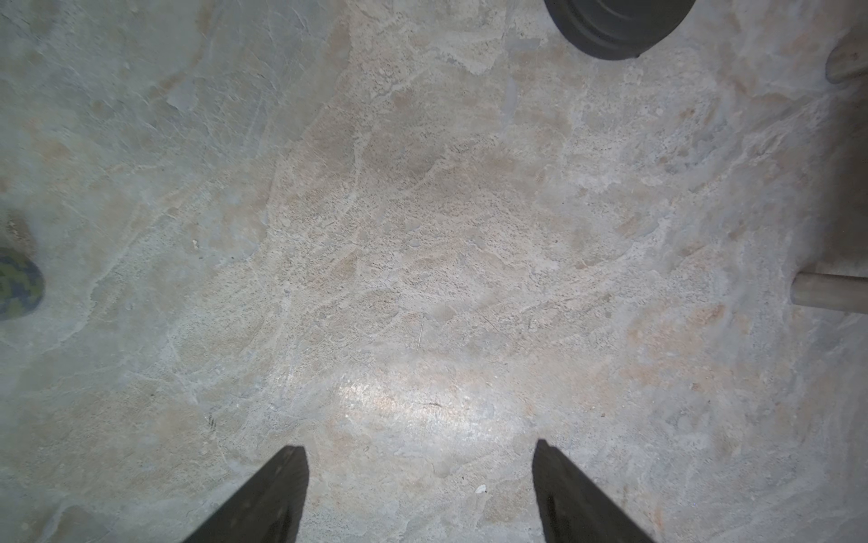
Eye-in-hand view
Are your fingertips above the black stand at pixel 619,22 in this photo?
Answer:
No.
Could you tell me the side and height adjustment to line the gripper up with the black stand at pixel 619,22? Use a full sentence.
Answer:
In the wrist camera view, aligning the jaws with the black stand at pixel 619,22 takes a move of 12.1 centimetres right and 13.9 centimetres up.
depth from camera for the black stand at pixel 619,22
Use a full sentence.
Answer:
The scene depth at the black stand at pixel 619,22 is 18.5 centimetres.
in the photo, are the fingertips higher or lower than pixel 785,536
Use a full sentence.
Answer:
In the photo, the fingertips appear higher than pixel 785,536.
